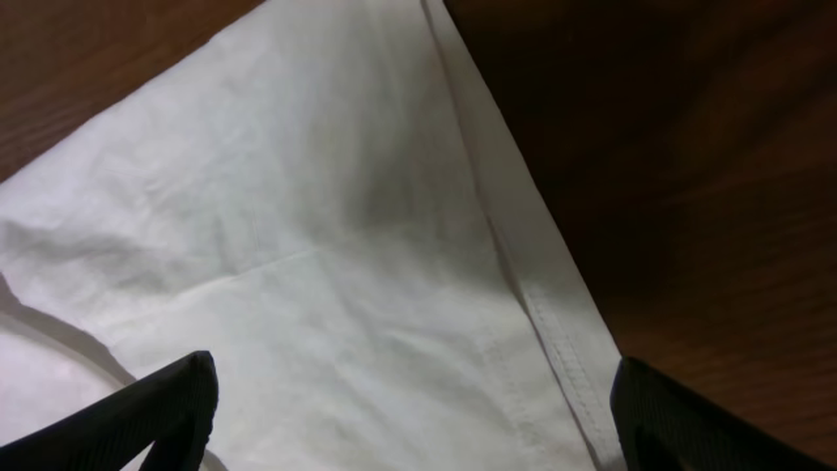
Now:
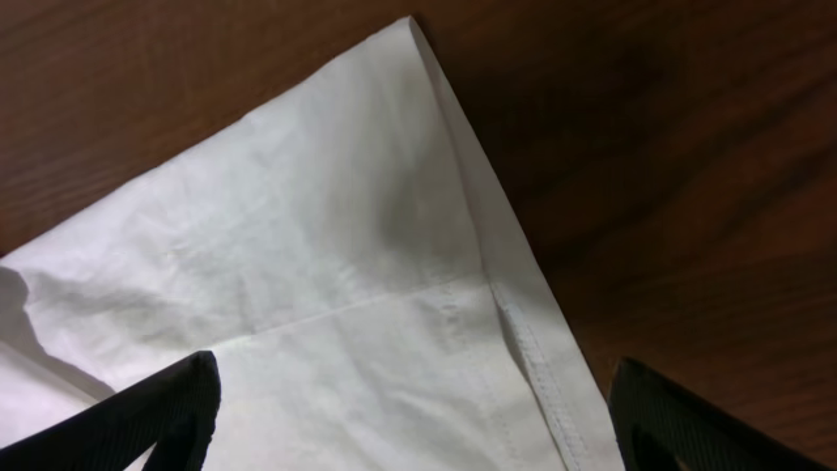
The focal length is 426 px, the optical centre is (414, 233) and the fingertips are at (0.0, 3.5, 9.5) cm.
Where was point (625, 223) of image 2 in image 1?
[633, 139]
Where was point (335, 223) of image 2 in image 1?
[317, 154]
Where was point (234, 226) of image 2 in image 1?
[209, 163]
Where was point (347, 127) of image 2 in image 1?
[325, 46]
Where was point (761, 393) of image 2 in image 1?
[776, 315]
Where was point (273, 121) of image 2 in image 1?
[243, 42]
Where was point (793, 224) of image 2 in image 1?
[820, 131]
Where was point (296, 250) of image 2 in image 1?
[275, 185]
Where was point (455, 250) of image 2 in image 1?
[446, 179]
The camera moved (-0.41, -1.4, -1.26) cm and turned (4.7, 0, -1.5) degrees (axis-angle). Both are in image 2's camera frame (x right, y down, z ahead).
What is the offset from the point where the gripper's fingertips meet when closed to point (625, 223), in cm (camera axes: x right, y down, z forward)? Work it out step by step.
Same point in image 1: (633, 139)
Lens distortion: small
With the camera's turn undone = (633, 139) rotated by (-4.7, 0, 1.5) degrees = (632, 181)
Disparity in y = 181 - 223 = -42 px
Pixels from centre = 181 - 233 = -52 px
Depth = (focal length * move down - pixels from centre * move ahead) / disparity = (426 * (-1.4) - (-52) * (-1.26)) / (-42) = (-596.4 - 65.52) / (-42) = -661.92 / (-42) = 15.8 cm
Right of the camera = (x - centre x) * depth / focal length = (625 - 414) * 15.8 / 426 = 7.8 cm
Down from the camera = (y - centre y) * depth / focal length = (223 - 233) * 15.8 / 426 = -0.4 cm
From the fingertips = (right, down, depth) - fingertips = (7.8, -0.4, 15.8) - (0.0, 3.5, 9.5) = (7.8, -3.9, 6.3) cm
If I closed now, would that point be between the fingertips? no
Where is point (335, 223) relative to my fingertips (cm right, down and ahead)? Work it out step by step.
Same point in image 1: (317, 154)
Lens distortion: small
With the camera's turn undone = (317, 154) rotated by (-4.7, 0, 1.5) degrees = (320, 187)
Disparity in y = 187 - 223 = -36 px
Pixels from centre = 187 - 233 = -46 px
Depth = (focal length * move down - pixels from centre * move ahead) / disparity = (426 * (-1.4) - (-46) * (-1.26)) / (-36) = (-596.4 - 57.96) / (-36) = -654.36 / (-36) = 18.2 cm
Right of the camera = (x - centre x) * depth / focal length = (335 - 414) * 18.2 / 426 = -3.4 cm
Down from the camera = (y - centre y) * depth / focal length = (223 - 233) * 18.2 / 426 = -0.4 cm
From the fingertips = (right, down, depth) - fingertips = (-3.4, -0.4, 18.2) - (0.0, 3.5, 9.5) = (-3.4, -3.9, 8.7) cm
If I closed now, would that point be between the fingertips? no
